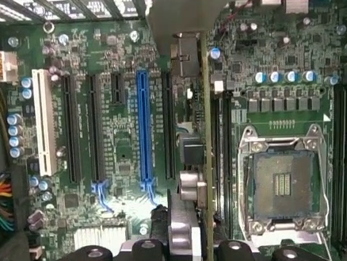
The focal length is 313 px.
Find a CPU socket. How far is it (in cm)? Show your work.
Position in the image: (284, 183)
Edges: (280, 137), (284, 230)
Apparent size = √((284 − 280)² + (230 − 137)²) = 93 px
Real size ≈ 8.1 cm
Distance = focal length × real size / apparent size = 313 × 8.1 / 93 = 27.3 cm
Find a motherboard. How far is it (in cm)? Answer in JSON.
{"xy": [114, 136], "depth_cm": 26.3}
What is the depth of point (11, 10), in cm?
21.3
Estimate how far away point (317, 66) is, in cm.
25.8
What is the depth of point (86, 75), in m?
0.249
